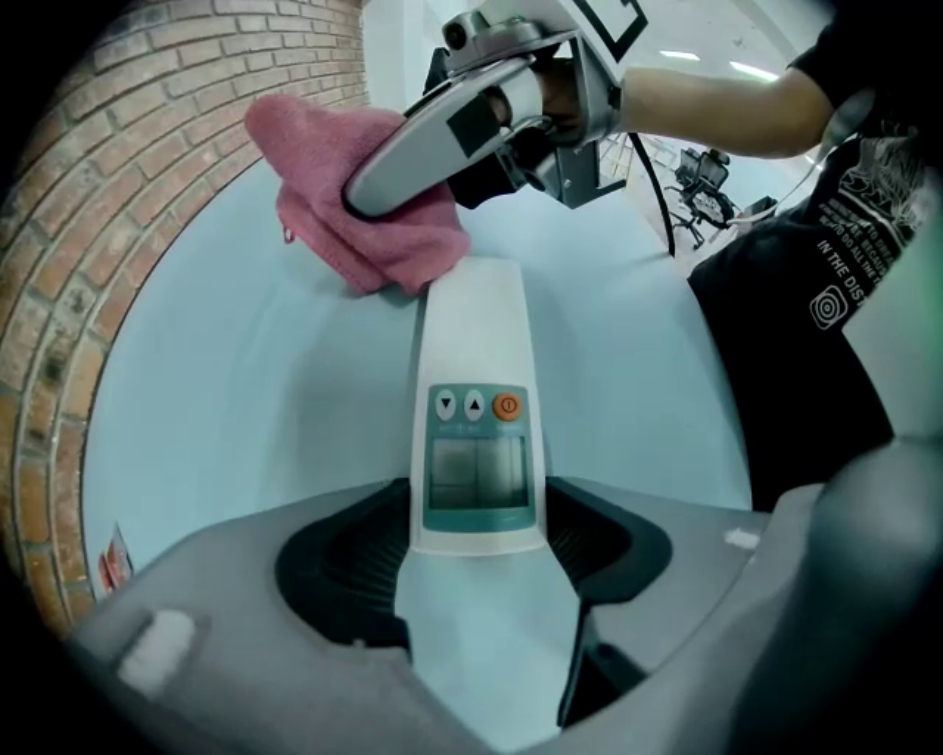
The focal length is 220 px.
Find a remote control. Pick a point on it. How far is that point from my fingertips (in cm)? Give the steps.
Where the fingertips would meet: at (494, 473), depth ~ 11.0 cm
Remote control: at (475, 382), depth ~ 10.6 cm
Forward = object depth - fingertip depth = 10.6 - 11.0 = -0.4 cm
Right of the fingertips ~ -1.0 cm
Down from the fingertips ~ -4.8 cm
Straight-line distance = sqrt(forward**2 + right**2 + down**2) = sqrt((-0.4)**2 + (-1.0)**2 + (-4.8)**2) = 4.9 cm
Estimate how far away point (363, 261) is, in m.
0.115
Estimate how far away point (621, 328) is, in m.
0.158
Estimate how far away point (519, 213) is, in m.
0.200
